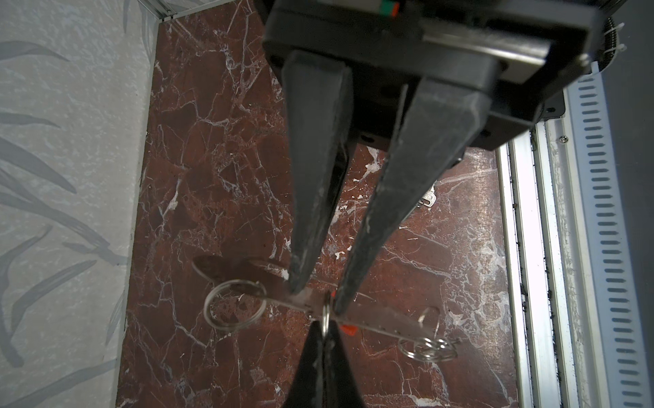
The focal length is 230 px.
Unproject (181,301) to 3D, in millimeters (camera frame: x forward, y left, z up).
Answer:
(455, 288, -182)

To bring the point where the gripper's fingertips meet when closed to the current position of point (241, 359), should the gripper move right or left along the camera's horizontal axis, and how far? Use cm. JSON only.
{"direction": "left", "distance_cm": 14.9}

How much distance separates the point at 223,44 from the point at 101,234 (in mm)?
466

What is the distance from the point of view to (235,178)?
1.502 feet

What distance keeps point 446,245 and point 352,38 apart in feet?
1.117

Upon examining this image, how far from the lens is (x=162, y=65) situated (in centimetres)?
55.6

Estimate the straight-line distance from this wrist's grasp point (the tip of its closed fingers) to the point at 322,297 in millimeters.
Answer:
14

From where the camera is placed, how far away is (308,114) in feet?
0.239

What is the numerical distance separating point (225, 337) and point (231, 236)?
17.1 cm

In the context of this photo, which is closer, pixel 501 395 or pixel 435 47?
pixel 435 47

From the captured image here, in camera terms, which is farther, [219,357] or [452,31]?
[219,357]

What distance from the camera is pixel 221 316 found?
42.8 centimetres

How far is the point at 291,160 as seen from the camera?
77 mm

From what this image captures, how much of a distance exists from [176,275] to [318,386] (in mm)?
510

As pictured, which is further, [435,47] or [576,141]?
[576,141]

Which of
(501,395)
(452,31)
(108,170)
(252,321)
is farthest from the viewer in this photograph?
(108,170)

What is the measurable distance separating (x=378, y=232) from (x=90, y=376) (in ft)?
2.305

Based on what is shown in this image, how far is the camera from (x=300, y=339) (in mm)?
383

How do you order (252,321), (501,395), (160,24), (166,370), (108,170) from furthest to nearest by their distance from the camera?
(160,24) > (108,170) > (166,370) > (252,321) > (501,395)

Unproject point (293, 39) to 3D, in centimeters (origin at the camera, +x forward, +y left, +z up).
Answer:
(7.2, 1.0, 4.8)

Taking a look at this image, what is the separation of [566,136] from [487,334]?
276 millimetres

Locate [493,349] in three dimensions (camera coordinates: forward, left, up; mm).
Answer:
(311, -228, -187)

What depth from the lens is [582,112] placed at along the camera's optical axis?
31.6 cm

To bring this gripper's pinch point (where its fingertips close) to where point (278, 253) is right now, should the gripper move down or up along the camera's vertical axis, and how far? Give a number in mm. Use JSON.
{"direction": "down", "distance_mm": 34}

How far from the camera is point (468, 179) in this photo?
34.6cm

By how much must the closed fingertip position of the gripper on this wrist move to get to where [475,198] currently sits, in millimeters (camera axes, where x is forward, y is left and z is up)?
(247, -222, 58)

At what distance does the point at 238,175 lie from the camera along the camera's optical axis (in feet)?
1.497
